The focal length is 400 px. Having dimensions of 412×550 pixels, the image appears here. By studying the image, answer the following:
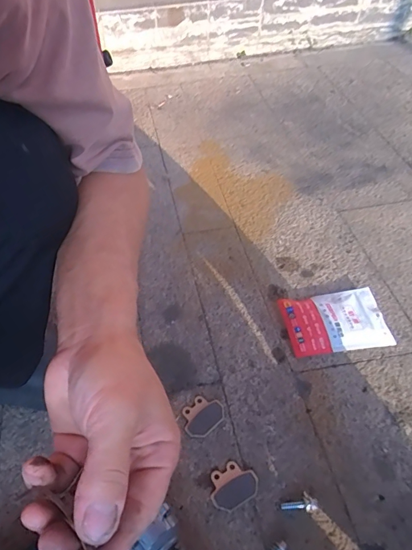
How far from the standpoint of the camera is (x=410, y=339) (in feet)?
1.996

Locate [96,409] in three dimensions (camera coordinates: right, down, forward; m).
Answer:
(-0.056, 0.069, 0.200)

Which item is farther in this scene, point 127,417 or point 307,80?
point 307,80

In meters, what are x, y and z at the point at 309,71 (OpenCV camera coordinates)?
(0.273, -0.544, 1.112)

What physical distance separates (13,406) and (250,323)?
1.158 ft

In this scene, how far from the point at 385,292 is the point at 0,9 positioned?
625 millimetres

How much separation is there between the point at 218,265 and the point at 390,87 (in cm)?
71.8

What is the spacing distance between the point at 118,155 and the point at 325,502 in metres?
0.433

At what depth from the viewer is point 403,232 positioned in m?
0.742

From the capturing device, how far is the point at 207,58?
1130 mm

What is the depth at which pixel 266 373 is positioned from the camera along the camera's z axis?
565mm

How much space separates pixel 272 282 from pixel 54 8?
51.1 centimetres

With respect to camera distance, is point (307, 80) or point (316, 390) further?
point (307, 80)

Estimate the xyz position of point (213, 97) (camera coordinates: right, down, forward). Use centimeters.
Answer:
(1.5, -44.7, 102.2)

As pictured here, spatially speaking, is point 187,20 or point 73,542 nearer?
point 73,542

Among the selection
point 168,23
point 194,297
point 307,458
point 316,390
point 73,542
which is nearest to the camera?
point 73,542

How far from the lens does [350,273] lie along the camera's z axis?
0.682 metres

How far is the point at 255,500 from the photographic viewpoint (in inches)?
18.24

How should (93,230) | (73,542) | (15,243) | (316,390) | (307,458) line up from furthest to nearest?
(316,390), (307,458), (93,230), (15,243), (73,542)

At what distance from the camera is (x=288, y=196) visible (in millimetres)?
796

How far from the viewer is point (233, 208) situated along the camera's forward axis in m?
0.776

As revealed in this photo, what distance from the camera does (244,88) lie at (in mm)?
1050

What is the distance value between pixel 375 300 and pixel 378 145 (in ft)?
1.369
